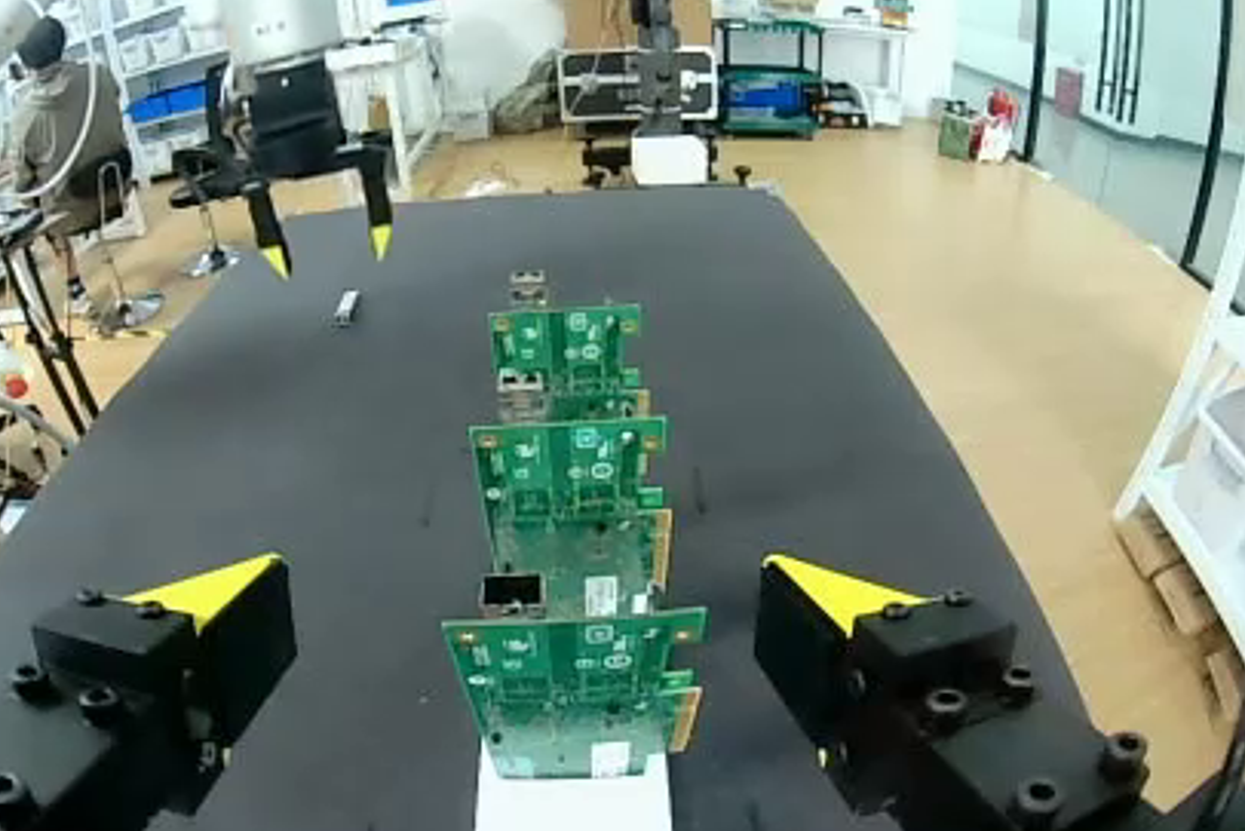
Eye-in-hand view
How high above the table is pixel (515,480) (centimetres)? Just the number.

12.2

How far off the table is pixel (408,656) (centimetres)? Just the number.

0.0

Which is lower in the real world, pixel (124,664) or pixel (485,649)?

pixel (485,649)

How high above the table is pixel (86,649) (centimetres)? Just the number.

22.3

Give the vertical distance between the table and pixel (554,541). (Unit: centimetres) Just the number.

8.7

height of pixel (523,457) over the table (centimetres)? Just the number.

13.2

